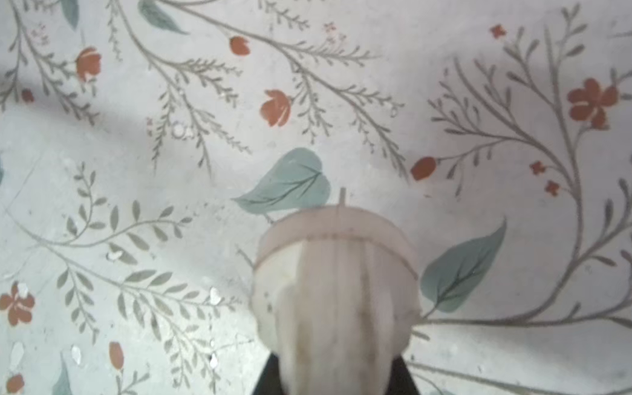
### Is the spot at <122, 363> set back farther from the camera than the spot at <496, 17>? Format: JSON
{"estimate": true}

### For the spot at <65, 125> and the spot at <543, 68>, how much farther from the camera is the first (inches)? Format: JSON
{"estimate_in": 1.8}

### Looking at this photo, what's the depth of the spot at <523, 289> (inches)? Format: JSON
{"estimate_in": 4.9}

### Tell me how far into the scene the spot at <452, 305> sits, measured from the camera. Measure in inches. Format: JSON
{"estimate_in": 5.2}

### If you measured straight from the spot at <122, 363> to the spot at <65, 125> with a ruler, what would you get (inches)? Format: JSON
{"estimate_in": 3.5}

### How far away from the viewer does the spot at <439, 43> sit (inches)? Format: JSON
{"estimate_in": 4.8}

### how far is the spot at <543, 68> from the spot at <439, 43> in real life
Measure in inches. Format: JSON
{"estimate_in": 1.2}

